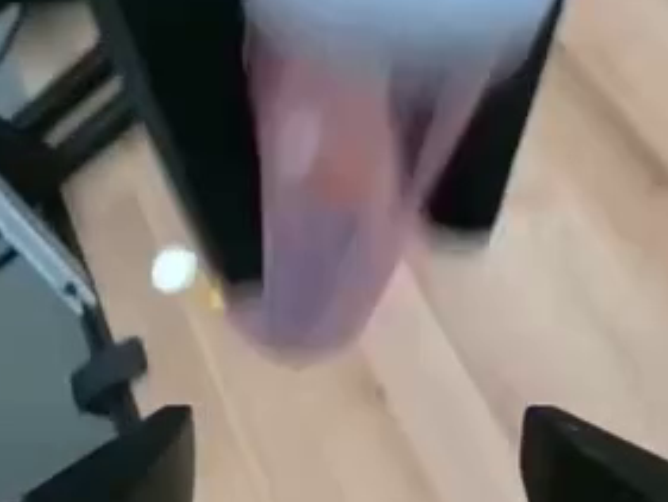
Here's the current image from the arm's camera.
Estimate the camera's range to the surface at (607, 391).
About 37.6 cm.
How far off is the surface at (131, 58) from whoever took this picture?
About 6.9 cm.
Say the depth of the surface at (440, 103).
About 6.6 cm.
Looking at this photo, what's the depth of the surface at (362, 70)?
About 6.1 cm.
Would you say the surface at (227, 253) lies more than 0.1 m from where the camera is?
No.
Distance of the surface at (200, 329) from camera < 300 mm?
No.
